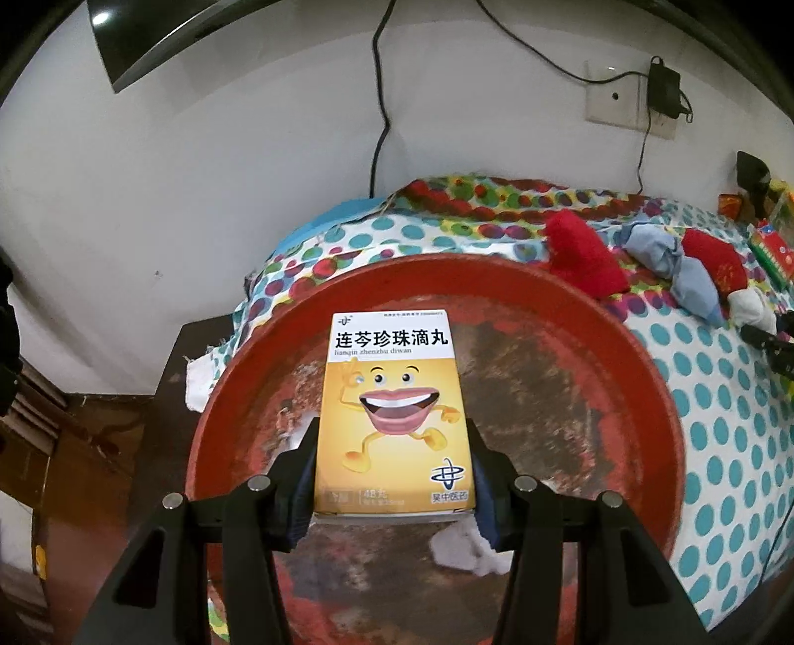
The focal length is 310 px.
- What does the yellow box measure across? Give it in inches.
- Roughly 1.9 inches.
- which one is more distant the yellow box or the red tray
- The red tray is more distant.
